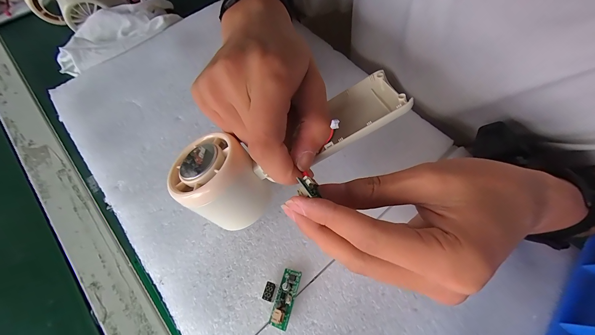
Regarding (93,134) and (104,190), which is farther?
(93,134)

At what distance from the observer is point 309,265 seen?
0.648 ft

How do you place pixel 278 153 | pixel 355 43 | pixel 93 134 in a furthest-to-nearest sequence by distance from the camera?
1. pixel 355 43
2. pixel 93 134
3. pixel 278 153

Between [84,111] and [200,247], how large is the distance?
7.83 inches

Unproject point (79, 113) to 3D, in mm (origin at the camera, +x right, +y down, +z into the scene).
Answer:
(-226, -56, 265)

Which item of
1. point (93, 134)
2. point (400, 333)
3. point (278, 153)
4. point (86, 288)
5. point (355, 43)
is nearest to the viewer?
point (278, 153)

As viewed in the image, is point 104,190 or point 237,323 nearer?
point 237,323

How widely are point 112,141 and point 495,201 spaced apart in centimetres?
30.9

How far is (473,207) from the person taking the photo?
0.13 m

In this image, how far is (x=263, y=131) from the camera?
13.2cm

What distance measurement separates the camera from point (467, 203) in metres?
0.13

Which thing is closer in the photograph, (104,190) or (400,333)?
(400,333)

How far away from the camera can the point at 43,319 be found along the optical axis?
0.21 metres

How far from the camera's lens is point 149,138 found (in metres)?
0.25

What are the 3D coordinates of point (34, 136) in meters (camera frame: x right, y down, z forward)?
(-0.292, -0.034, 0.283)

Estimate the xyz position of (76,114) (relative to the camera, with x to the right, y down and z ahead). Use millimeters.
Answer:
(-228, -55, 264)

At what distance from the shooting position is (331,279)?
193 millimetres

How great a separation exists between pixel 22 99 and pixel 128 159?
197mm

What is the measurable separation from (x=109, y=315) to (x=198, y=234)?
0.10 metres

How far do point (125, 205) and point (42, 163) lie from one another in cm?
13.8

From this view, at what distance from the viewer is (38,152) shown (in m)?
0.28

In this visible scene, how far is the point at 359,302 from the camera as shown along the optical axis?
18.8 centimetres

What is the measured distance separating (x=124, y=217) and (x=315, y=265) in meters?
0.17
